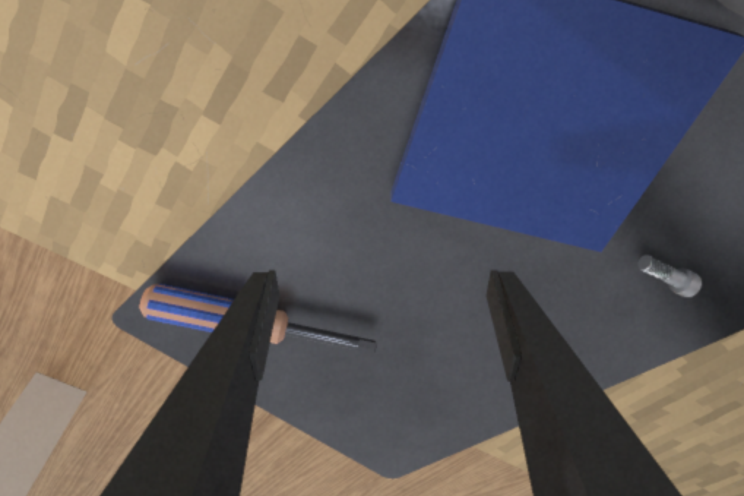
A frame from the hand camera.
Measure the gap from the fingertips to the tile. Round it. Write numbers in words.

Ten centimetres.

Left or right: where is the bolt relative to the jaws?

Right.

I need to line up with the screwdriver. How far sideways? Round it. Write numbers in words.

Left nine centimetres.

